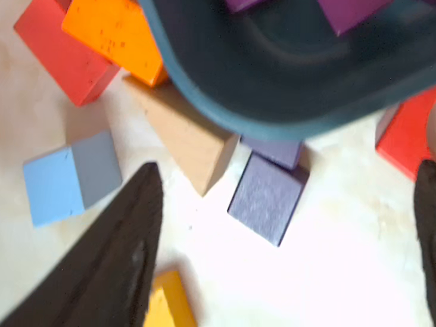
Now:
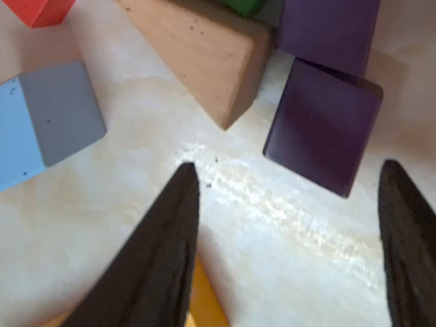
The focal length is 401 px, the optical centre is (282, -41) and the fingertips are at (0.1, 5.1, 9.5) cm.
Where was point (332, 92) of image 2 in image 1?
[275, 176]
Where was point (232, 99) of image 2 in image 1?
[208, 178]
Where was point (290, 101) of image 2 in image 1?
[246, 180]
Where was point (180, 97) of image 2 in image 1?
[175, 164]
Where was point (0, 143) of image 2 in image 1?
[55, 192]
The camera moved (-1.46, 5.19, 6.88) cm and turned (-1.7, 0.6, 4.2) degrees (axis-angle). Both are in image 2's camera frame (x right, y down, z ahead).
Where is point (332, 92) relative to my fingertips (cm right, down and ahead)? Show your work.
Match in image 1: (275, 176)
Lens distortion: small, but non-square pixels can throw off triangulation
Estimated depth ≈ 12.3 cm
Right of the camera ≈ 1.5 cm
Down from the camera ≈ 3.8 cm
Offset = (right, down, depth) - fingertips = (1.5, 3.8, 12.3) - (0.1, 5.1, 9.5) = (1.4, -1.3, 2.8) cm
Is that point where the fingertips would close? no
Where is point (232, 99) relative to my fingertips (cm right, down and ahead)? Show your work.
Match in image 1: (208, 178)
Lens distortion: small, but non-square pixels can throw off triangulation
Estimated depth ≈ 11.5 cm
Right of the camera ≈ -1.4 cm
Down from the camera ≈ 3.7 cm
Offset = (right, down, depth) - fingertips = (-1.4, 3.7, 11.5) - (0.1, 5.1, 9.5) = (-1.5, -1.4, 2.0) cm
Is that point where the fingertips would close? no
